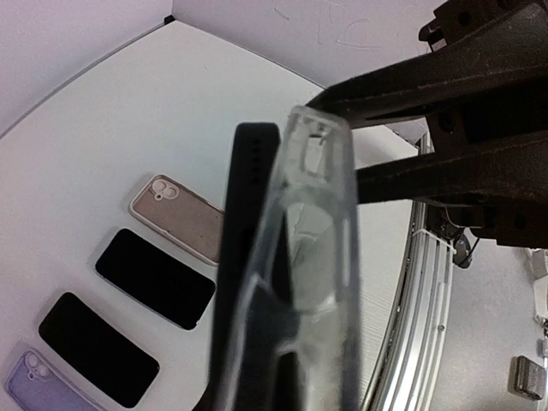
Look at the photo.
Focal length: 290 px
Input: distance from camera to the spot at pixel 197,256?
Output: 36.2 cm
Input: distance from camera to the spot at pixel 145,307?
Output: 31.2 cm
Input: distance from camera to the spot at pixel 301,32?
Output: 58.6 cm
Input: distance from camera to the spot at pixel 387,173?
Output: 8.8 cm
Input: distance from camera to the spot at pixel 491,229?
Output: 9.8 cm
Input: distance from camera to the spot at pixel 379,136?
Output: 60.7 cm
